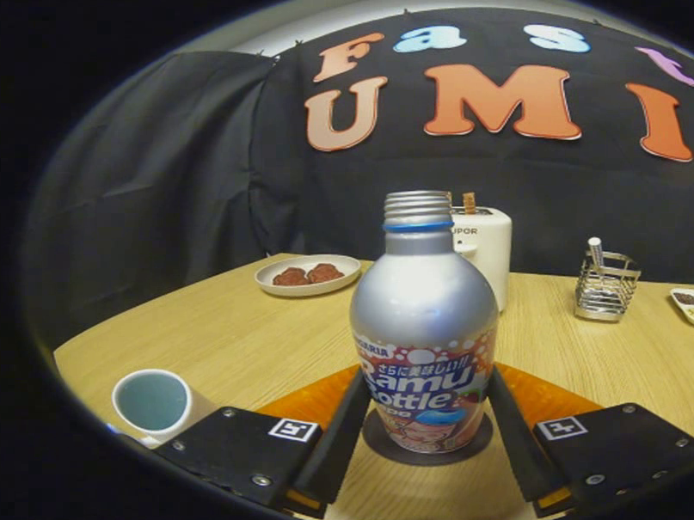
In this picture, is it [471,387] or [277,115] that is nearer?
[471,387]

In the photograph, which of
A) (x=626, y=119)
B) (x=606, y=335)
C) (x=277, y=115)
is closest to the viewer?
(x=606, y=335)

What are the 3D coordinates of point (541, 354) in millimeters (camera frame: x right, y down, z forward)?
(204, 120, 235)

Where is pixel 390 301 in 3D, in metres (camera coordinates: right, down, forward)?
(0.016, 0.017, 0.101)

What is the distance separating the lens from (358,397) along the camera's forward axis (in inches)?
4.65

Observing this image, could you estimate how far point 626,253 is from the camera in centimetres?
44.4

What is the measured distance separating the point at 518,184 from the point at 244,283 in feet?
2.352

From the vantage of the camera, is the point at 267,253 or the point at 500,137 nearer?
the point at 500,137

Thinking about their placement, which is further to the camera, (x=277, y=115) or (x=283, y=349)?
(x=277, y=115)

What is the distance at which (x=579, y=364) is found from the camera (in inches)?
7.82

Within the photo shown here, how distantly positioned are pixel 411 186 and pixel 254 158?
0.618 meters

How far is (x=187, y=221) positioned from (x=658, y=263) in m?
1.416

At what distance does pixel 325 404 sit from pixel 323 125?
960 mm

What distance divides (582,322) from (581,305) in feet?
0.099

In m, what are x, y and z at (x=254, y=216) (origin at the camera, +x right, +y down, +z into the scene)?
(-0.356, -0.186, 1.010)

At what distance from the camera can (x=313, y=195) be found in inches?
38.47

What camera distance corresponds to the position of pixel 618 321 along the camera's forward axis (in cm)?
24.1

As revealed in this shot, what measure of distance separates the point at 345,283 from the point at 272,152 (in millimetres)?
714

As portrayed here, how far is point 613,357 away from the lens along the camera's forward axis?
0.606 ft

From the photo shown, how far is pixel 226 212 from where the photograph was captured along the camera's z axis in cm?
93.4

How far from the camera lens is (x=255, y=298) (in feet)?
1.720

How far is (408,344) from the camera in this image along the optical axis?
96 mm

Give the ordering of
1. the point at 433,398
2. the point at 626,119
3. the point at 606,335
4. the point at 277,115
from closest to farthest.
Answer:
the point at 433,398 → the point at 606,335 → the point at 626,119 → the point at 277,115
